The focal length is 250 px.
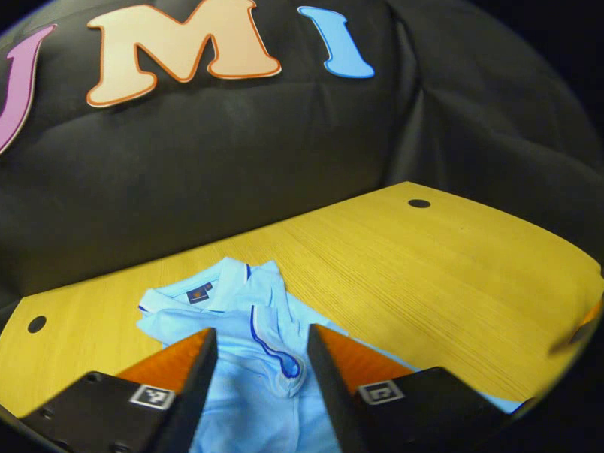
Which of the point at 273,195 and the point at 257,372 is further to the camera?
the point at 273,195

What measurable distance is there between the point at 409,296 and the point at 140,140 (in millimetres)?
419

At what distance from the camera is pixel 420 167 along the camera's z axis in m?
0.618

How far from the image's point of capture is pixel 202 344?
0.110 m

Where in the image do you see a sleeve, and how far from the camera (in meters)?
(274, 345), 0.189 meters

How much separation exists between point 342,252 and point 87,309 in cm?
39.1

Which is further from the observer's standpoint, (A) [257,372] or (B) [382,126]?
(B) [382,126]

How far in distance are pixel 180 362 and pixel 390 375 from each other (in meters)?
0.097

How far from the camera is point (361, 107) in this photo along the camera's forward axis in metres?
0.446

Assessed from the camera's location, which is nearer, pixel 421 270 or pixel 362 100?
pixel 421 270

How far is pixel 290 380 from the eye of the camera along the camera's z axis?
15.2cm

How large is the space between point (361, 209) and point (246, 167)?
24.3 centimetres

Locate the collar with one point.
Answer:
[229, 288]

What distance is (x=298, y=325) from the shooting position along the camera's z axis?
217 millimetres

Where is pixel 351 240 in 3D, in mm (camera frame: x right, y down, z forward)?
(79, 24, 375)

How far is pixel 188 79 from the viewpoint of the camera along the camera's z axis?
26.4 centimetres

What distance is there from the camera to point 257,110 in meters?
0.341

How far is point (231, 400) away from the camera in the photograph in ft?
0.441

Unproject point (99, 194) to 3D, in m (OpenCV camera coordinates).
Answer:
(-0.298, -0.060, 0.263)
